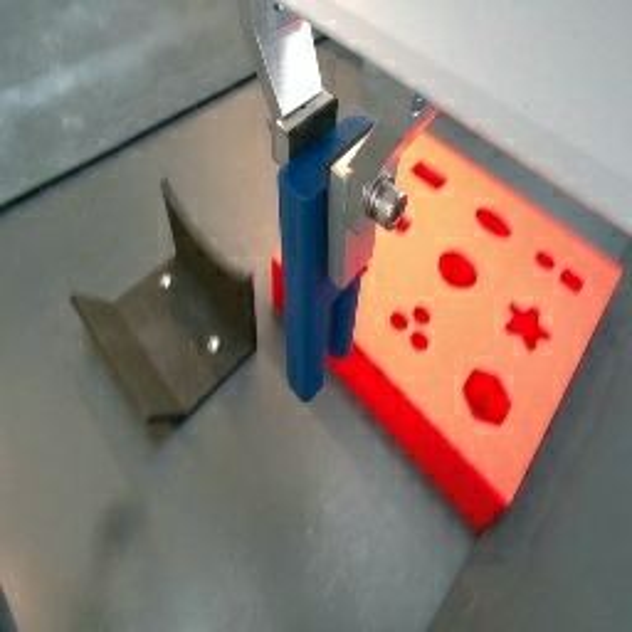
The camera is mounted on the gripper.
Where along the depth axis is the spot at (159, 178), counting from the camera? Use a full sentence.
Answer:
By my estimate, the spot at (159, 178) is 45.7 cm from the camera.
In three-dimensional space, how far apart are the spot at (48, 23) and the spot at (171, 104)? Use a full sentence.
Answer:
A straight line from the spot at (48, 23) to the spot at (171, 104) would be 14.1 cm long.
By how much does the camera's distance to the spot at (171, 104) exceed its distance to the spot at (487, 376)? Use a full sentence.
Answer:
The additional distance from the camera to the spot at (171, 104), beyond the spot at (487, 376), is 21.2 cm.
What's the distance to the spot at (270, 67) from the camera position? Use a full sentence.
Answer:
By my estimate, the spot at (270, 67) is 11.9 cm from the camera.
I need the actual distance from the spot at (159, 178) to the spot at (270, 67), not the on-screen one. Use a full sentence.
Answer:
The straight-line distance between the spot at (159, 178) and the spot at (270, 67) is 38.3 cm.
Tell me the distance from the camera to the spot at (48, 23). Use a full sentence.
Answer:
The spot at (48, 23) sits 43.2 cm from the camera.
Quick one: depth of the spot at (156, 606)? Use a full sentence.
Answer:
The z-distance from the camera to the spot at (156, 606) is 25.4 cm.
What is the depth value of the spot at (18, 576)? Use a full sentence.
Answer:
The distance from the camera to the spot at (18, 576) is 25.9 cm.
